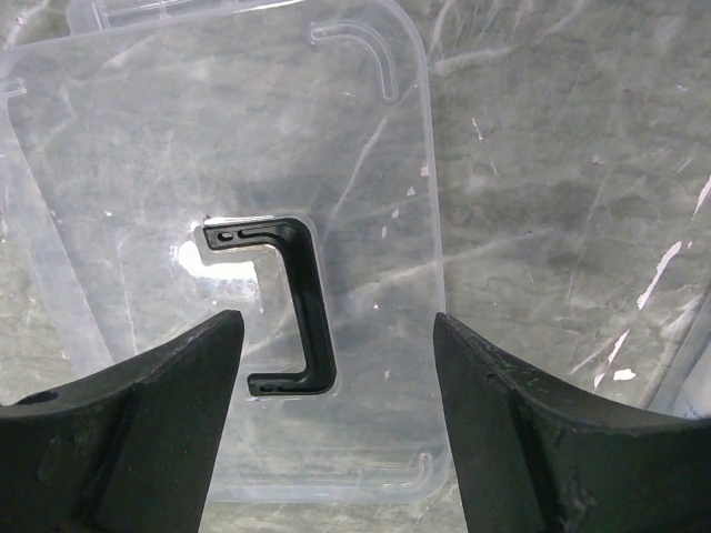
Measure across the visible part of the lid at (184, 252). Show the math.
Physical span ≈ 18.8 cm
Edges: (31, 257), (440, 245)
Span in pixels = √((440 − 31)² + (257 − 245)²) = 409 px
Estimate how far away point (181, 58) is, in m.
0.159
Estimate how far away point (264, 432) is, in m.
0.231
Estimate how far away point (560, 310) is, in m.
0.183
